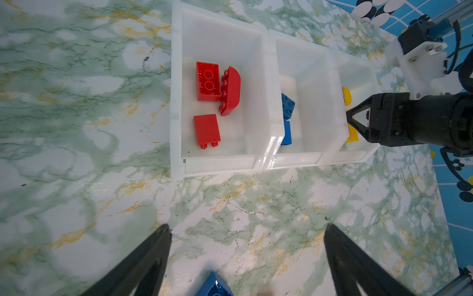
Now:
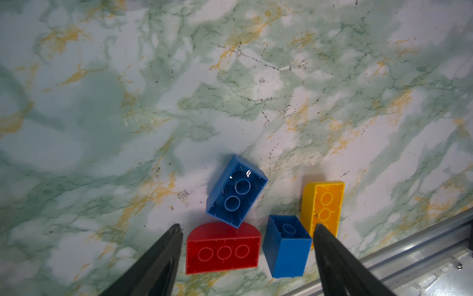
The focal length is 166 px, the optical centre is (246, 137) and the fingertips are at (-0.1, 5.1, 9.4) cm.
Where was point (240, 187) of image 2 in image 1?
out of view
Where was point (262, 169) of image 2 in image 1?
[229, 285]
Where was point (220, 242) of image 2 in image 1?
out of view
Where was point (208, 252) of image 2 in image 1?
out of view
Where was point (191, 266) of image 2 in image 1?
out of view
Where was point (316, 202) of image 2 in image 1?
out of view
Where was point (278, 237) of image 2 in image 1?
out of view
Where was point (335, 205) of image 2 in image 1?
out of view
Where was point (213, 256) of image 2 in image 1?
out of view
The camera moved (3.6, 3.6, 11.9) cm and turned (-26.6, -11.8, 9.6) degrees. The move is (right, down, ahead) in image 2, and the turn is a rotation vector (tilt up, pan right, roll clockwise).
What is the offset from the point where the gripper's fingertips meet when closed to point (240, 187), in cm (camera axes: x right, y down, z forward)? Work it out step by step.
In image 1: out of view, so can't triangulate
Estimated depth ≈ 14.2 cm
Right of the camera ≈ -0.5 cm
Down from the camera ≈ 4.0 cm
Offset = (right, down, depth) - fingertips = (-0.5, 4.0, 14.2) - (-0.1, 5.1, 9.4) = (-0.4, -1.1, 4.8) cm
Is that point where the fingertips would close? no
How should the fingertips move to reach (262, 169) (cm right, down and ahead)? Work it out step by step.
In image 1: (229, 285)
Lens distortion: small, but non-square pixels can throw off triangulation
Estimated depth ≈ 16.3 cm
Right of the camera ≈ 1.6 cm
Down from the camera ≈ 2.9 cm
Offset = (right, down, depth) - fingertips = (1.6, 2.9, 16.3) - (-0.1, 5.1, 9.4) = (1.7, -2.2, 6.9) cm
Is that point where the fingertips would close? no
